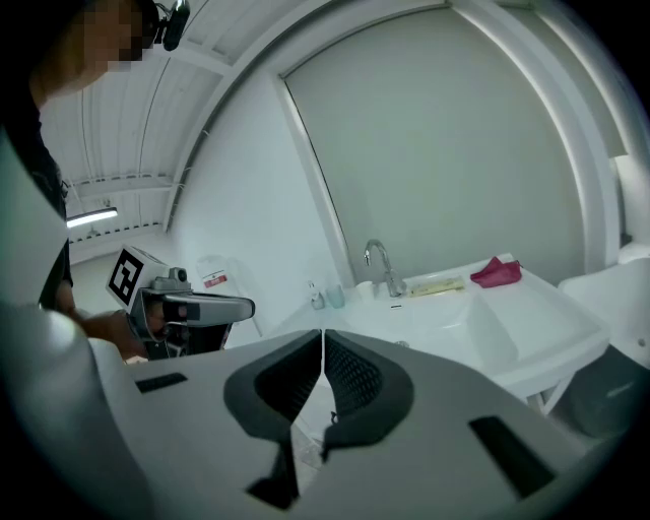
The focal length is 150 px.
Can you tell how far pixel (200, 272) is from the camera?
44.3 in
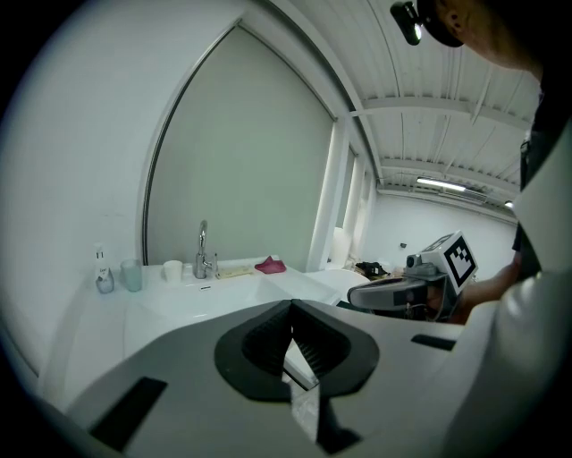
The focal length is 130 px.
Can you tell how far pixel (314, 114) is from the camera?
47.3 in
